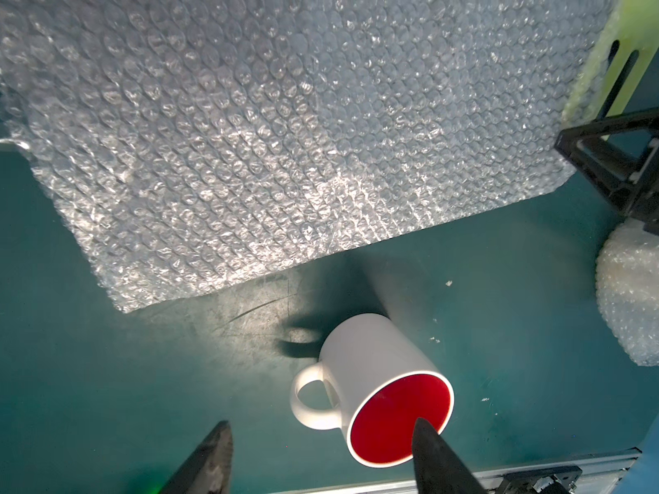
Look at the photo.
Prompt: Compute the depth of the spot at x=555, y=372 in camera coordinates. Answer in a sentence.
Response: In this image, the depth of the spot at x=555, y=372 is roughly 39.3 cm.

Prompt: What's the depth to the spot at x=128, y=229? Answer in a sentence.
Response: The distance from the camera to the spot at x=128, y=229 is 16.9 cm.

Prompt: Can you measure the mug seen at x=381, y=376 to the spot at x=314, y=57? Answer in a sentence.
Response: The segment joining the mug seen at x=381, y=376 and the spot at x=314, y=57 has a length of 19.3 cm.

